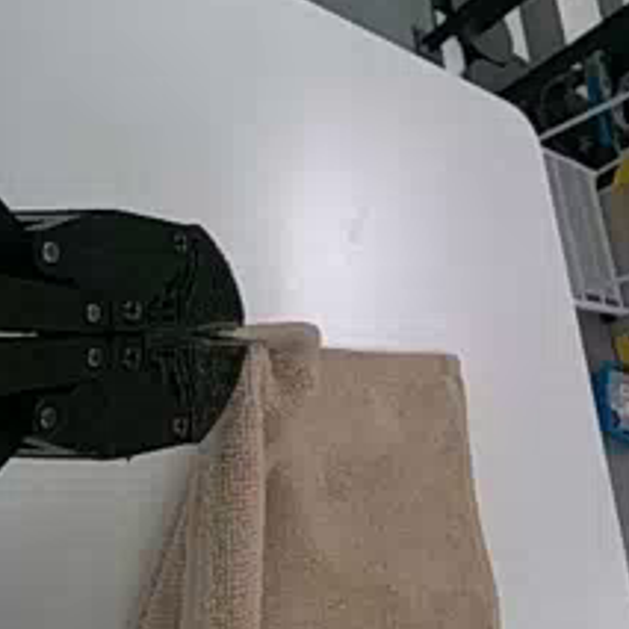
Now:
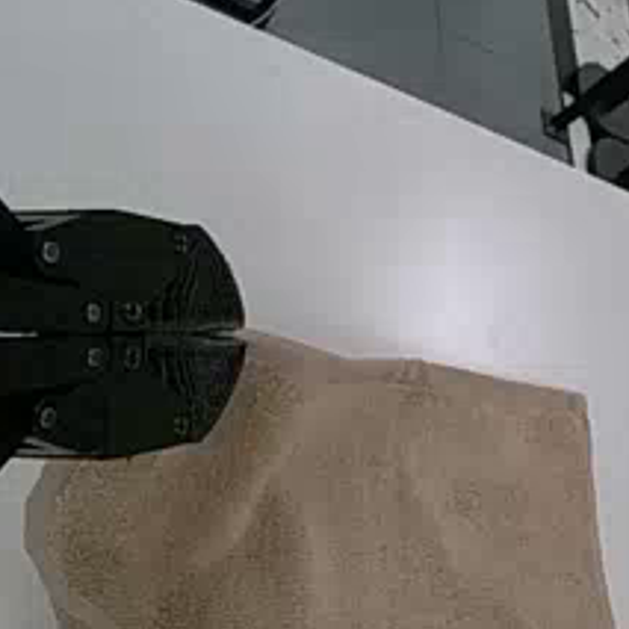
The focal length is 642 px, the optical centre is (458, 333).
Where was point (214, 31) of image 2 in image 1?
out of view
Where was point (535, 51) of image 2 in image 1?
out of view
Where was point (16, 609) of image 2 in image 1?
out of view
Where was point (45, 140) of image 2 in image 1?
out of view
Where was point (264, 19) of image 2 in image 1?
out of view
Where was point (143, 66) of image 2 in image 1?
out of view
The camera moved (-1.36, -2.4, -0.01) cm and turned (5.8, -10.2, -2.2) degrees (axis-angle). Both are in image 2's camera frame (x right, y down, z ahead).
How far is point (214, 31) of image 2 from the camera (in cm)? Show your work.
Match in image 1: out of view, so can't triangulate
Depth by eye ≈ 35.4 cm
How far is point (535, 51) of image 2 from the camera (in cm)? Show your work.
Match in image 1: out of view, so can't triangulate
Depth by eye ≈ 208.7 cm
